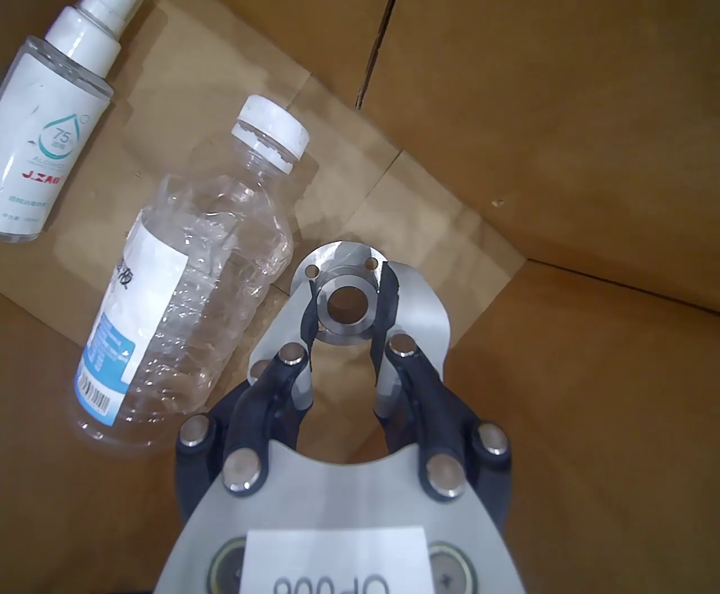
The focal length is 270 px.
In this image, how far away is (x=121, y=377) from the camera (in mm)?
114

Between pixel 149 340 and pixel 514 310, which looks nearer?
pixel 149 340

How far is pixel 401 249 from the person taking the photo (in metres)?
0.158

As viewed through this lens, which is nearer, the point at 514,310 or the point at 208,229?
the point at 208,229

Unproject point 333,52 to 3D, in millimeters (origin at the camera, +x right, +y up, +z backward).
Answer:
(-7, 90, -98)

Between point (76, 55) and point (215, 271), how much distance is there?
0.116 m

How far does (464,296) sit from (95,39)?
23.1 cm

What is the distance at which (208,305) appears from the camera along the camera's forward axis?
4.91 inches

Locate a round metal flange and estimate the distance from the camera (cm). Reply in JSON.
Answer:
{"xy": [343, 302], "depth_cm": 13.4}

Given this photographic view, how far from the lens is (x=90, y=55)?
0.108 metres

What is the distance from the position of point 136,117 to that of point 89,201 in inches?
2.08

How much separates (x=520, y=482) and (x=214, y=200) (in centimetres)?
17.2

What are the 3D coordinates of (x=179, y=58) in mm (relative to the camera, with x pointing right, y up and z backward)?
(-84, 112, -123)

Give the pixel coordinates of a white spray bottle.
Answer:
(51, 141)

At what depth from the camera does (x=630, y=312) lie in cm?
10.0

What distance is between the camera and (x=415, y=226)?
154 mm

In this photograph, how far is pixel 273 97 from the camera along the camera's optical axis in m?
0.130

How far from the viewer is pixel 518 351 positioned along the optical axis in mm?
140

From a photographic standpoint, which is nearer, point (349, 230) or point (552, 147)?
point (552, 147)

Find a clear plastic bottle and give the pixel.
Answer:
[184,293]
